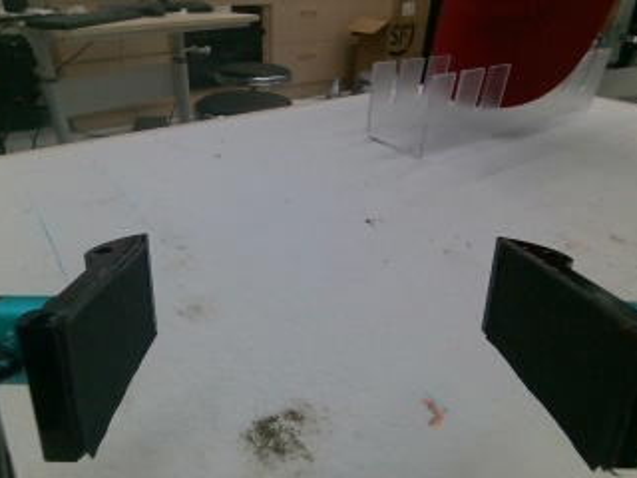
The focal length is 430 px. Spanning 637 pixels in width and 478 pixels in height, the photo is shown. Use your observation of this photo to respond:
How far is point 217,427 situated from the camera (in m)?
0.147

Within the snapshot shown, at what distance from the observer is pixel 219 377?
16.5 centimetres

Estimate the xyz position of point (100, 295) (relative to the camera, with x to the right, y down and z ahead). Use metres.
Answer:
(-0.039, 0.010, 0.074)

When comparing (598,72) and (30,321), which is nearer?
(30,321)

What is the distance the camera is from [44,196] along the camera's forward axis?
0.935ft

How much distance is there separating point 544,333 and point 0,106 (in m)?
2.671

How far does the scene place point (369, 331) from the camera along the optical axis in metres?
0.193

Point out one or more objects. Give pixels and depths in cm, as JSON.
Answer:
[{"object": "rack", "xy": [436, 94], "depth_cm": 35.3}, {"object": "cap", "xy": [520, 44], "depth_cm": 39.7}]

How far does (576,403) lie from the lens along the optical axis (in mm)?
78

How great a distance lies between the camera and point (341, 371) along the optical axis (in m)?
0.172

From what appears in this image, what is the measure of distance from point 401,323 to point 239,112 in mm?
1180

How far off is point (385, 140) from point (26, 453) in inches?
13.81

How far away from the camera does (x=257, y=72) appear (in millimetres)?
1743

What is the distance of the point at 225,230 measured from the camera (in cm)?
26.0

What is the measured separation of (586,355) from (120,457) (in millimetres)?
134

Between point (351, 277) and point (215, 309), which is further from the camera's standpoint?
point (351, 277)

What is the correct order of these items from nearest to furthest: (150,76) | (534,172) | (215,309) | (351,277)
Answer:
(215,309)
(351,277)
(534,172)
(150,76)

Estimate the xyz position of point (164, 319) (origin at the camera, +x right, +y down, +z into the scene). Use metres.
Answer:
(-0.070, 0.036, 0.189)
